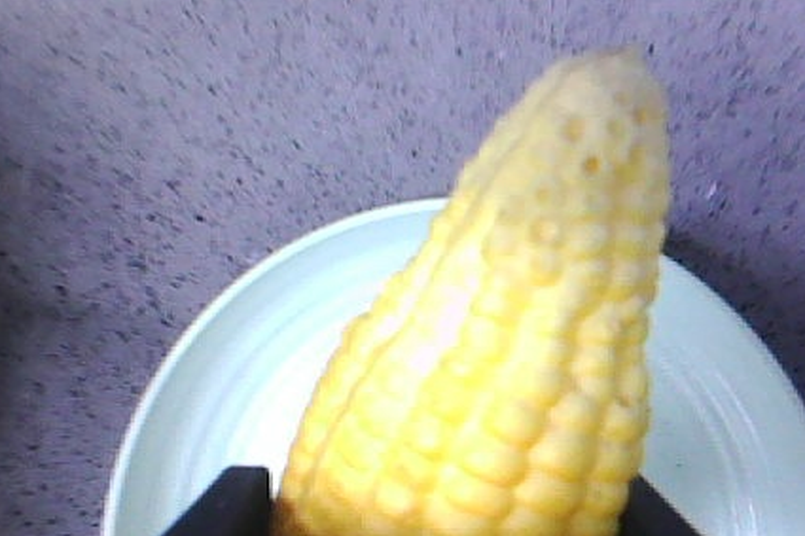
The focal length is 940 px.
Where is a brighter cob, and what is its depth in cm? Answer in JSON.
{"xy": [465, 455], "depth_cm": 9.5}
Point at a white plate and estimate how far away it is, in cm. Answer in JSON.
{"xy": [733, 459], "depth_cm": 25.8}
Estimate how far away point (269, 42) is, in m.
0.305
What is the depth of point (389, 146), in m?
0.295
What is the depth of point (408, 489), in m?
0.097
